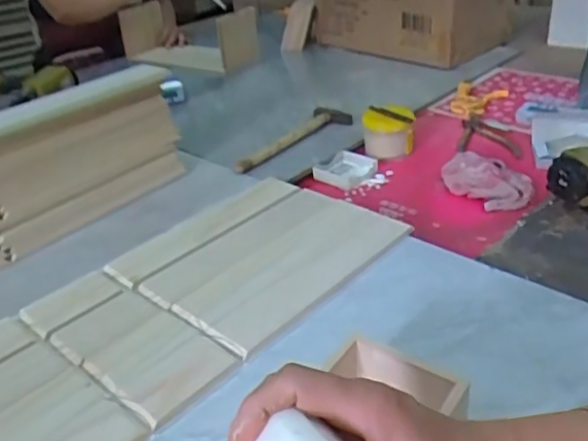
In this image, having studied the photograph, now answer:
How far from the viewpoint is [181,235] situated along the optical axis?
72.6 cm

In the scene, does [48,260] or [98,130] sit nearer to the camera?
[48,260]

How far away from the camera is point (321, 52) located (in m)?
1.387

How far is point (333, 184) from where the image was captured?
87.0 cm

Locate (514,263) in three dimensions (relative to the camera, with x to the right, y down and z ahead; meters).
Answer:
(0.249, 0.048, 0.650)

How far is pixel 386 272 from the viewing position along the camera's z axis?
2.072 ft

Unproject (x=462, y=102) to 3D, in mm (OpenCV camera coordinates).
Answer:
(314, -219, 1074)

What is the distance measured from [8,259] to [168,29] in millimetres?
952

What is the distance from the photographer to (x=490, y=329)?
1.784 feet

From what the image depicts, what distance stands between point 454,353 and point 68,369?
0.352 metres

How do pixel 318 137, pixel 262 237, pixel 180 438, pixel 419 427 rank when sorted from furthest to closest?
pixel 318 137 > pixel 262 237 > pixel 180 438 > pixel 419 427

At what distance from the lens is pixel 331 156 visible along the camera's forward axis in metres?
0.916

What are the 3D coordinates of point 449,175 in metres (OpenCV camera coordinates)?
(0.217, -0.063, 0.808)

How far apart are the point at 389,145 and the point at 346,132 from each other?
0.094 meters

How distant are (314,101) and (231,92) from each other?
0.184m

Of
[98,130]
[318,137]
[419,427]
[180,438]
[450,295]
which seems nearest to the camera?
[419,427]

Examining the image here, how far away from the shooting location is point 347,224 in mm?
722

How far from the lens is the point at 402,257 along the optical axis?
65.2 cm

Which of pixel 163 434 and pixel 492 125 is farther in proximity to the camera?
pixel 492 125

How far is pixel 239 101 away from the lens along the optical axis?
1174mm

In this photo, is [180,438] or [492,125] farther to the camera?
[492,125]

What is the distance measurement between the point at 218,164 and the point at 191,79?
36.4cm

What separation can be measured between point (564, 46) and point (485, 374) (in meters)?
1.060
